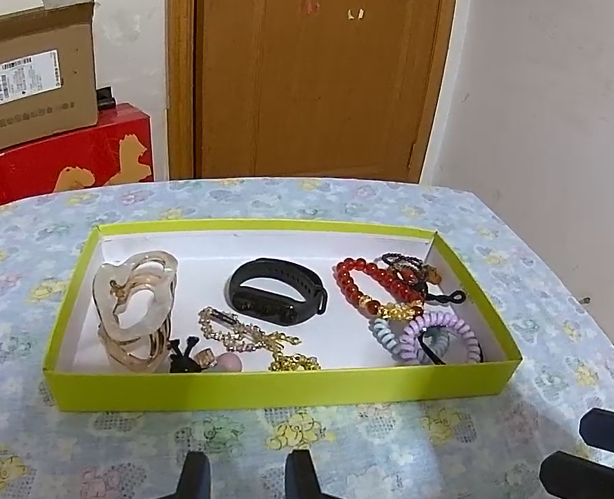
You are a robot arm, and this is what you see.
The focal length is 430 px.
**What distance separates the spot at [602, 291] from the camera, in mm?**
1076

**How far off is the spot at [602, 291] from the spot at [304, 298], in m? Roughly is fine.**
1.20

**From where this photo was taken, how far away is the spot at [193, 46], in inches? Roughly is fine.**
35

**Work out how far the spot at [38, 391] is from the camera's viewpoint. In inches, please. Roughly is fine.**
8

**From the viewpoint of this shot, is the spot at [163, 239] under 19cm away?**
Nope

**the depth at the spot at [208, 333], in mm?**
253

